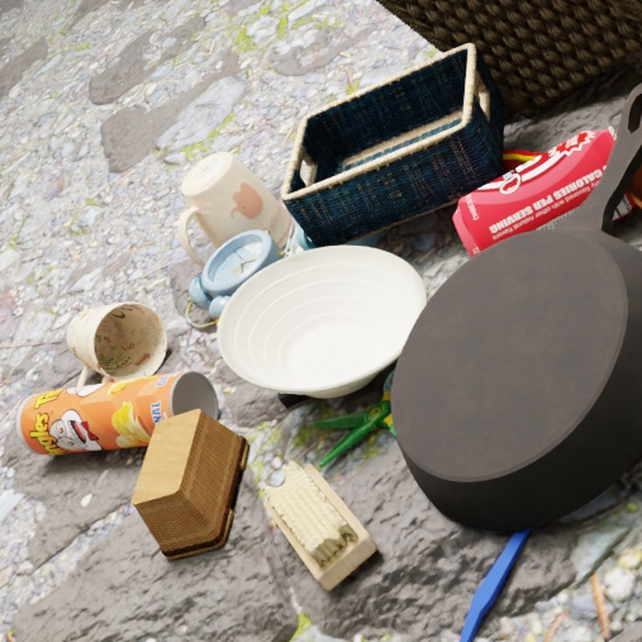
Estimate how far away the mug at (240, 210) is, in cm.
119.8
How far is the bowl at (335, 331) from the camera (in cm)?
96.8
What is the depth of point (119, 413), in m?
1.06
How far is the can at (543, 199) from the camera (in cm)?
93.4
